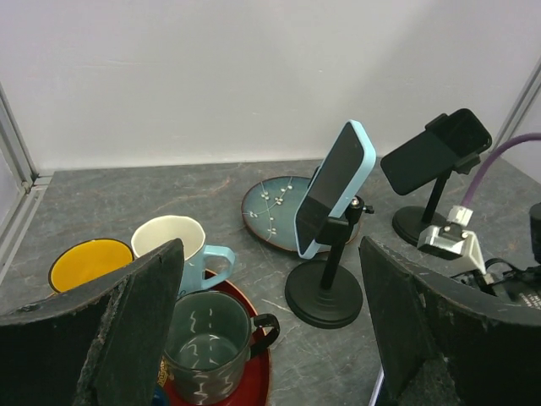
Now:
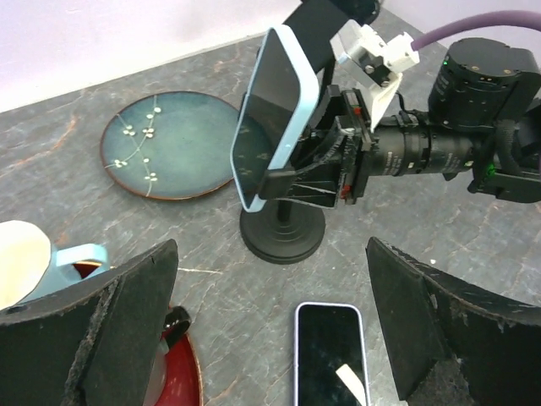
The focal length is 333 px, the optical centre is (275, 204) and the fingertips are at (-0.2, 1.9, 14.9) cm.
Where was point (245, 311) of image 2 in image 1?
[319, 358]
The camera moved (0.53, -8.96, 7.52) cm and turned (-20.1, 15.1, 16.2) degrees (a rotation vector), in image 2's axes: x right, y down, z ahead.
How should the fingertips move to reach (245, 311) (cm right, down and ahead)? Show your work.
Match in image 1: (319, 358)
Lens distortion: small
Corrected for the turn = (319, 358) rotated by (20.1, -15.1, -16.2) degrees = (253, 227)
Parallax in y = 227 − 311 = -84 px
Pixels from centre = 227 − 204 = 23 px
Depth = (focal length × move down − pixels from centre × move ahead) / parallax = (333 × (-8.96) − 23 × 7.52) / (-84) = (-2983.68 − 172.96) / (-84) = -3156.64 / (-84) = 37.6 cm
Right of the camera = (x − centre x) × depth / focal length = (245 − 275) × 37.6 / 333 = -3.4 cm
Down from the camera = (y − centre y) × depth / focal length = (311 − 204) × 37.6 / 333 = 12.1 cm
From the fingertips = (right, down, depth) − fingertips = (-3.4, 12.1, 37.6) − (-0.2, 1.9, 14.9) = (-3.2, 10.2, 22.7) cm
Would the fingertips close on that exact spot? no
